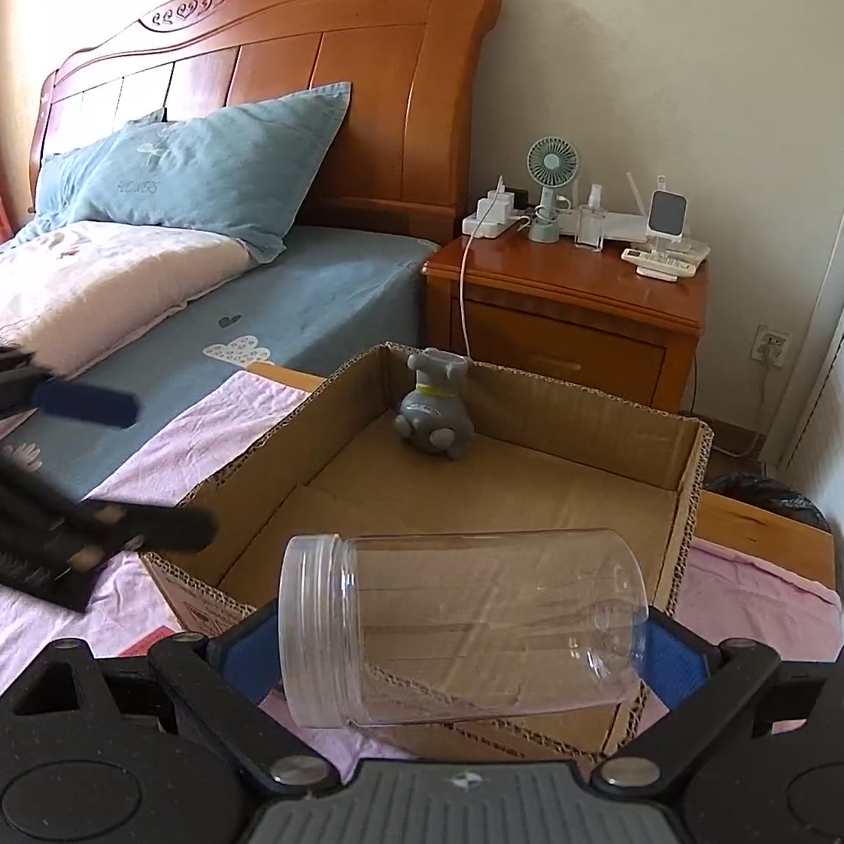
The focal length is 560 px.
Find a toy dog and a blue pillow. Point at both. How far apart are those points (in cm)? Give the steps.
Toy dog: at (433, 414), depth ≈ 37.7 cm
Blue pillow: at (198, 166), depth ≈ 89.6 cm
Gap in the image plane ≈ 77.0 cm
Depth gap = 89.6 − 37.7 = 51.9 cm
Straight-line distance = √(gap in the image plane² + depth gap²) = √(77.0² + 51.9²) = 92.9 cm
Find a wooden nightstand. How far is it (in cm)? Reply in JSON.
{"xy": [561, 294], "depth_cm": 84.8}
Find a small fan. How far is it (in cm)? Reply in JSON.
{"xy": [550, 181], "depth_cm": 94.2}
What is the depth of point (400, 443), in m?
0.422
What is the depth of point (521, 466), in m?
0.408
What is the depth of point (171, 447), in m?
0.433
